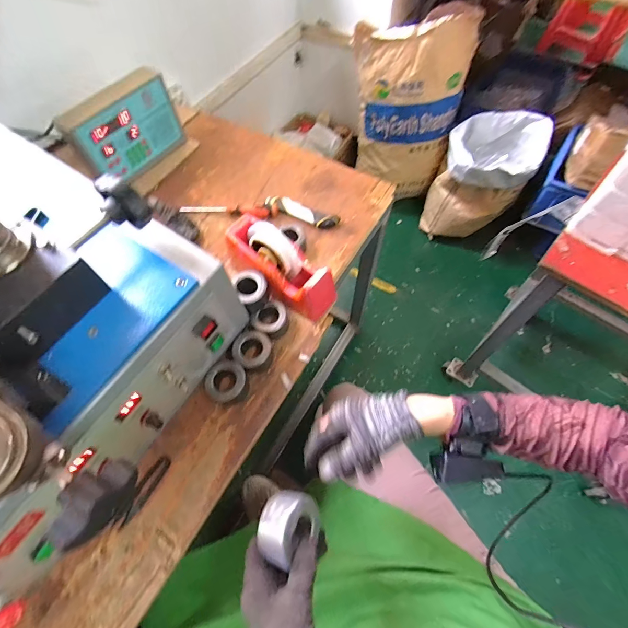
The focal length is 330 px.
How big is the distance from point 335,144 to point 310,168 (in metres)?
0.813

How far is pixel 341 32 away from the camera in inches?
49.97

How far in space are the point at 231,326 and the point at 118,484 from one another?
0.929ft

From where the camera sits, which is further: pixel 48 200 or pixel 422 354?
pixel 422 354

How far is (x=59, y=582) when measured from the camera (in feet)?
1.367

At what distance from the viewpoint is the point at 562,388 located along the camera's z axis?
122.6cm

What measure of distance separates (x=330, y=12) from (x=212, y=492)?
1.595m

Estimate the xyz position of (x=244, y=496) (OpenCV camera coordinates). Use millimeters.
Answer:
(-194, 509, 927)

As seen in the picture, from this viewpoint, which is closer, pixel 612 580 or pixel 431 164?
pixel 612 580

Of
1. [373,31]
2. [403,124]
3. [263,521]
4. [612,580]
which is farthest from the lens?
[403,124]

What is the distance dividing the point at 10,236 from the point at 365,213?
1.845 ft

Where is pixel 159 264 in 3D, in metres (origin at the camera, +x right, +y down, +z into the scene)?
(-0.191, -0.062, 0.412)

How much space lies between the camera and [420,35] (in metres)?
1.016

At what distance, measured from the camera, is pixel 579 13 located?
1.789 metres

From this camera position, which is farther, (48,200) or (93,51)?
(93,51)

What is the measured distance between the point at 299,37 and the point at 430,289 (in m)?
1.157

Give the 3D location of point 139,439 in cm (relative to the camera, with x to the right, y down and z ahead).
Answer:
(-25.3, 18.1, 48.2)

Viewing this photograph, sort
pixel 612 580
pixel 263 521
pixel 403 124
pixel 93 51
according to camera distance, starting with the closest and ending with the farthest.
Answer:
pixel 263 521
pixel 93 51
pixel 612 580
pixel 403 124

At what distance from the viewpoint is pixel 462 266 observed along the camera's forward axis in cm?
134.0

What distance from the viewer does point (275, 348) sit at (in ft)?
1.842

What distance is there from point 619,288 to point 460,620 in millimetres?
549

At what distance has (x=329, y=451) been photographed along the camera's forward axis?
14.35 inches

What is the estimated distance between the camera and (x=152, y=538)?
1.444ft
